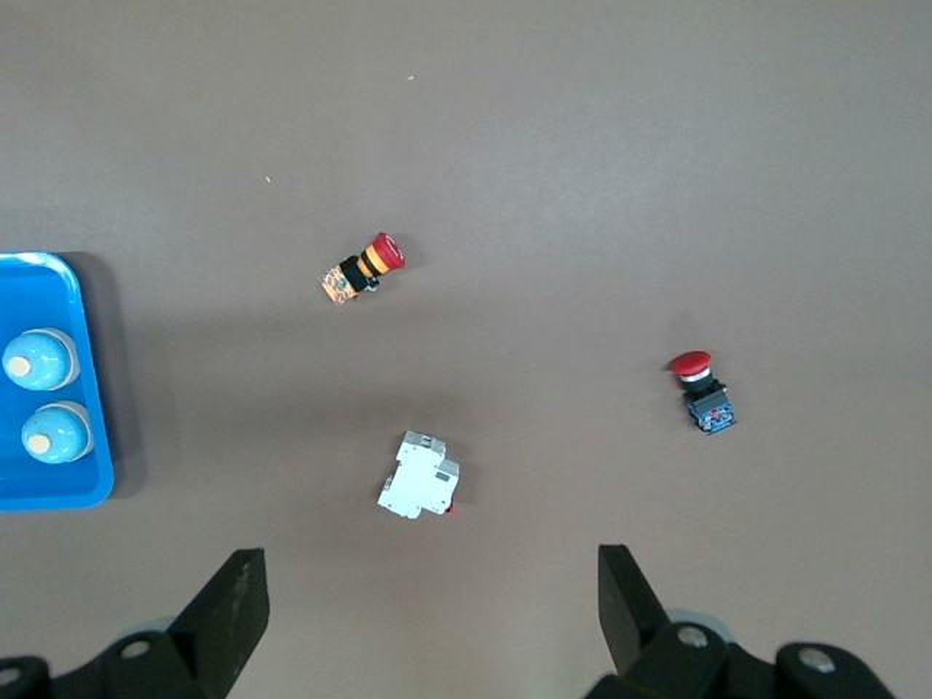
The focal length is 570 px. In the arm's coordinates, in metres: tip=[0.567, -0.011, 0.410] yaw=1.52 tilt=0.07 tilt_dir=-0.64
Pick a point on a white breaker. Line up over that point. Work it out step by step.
White breaker: pixel (425, 479)
Where the gripper would land: (471, 338)
Gap right in the image ≈ -0.046 m
Gap up in the image ≈ -0.138 m
Image right, in the arm's axes = (cos(yaw), sin(yaw)) = (cos(1.52), sin(1.52)) = (0.051, 0.999)
Image up, in the arm's axes = (-sin(yaw), cos(yaw)) = (-0.999, 0.051)
Move = gap right × image right + gap up × image up = -0.046 × (0.051, 0.999) + (-0.138) × (-0.999, 0.051) = (0.136, -0.053) m
Goal = tip + move = (0.567, -0.011) + (0.136, -0.053) = (0.703, -0.064) m
Length of the move = √(0.136² + (-0.053)²) = 0.146 m
Lined up before moving (within 0.02 m)? 0.146 ≥ 0.02, so no
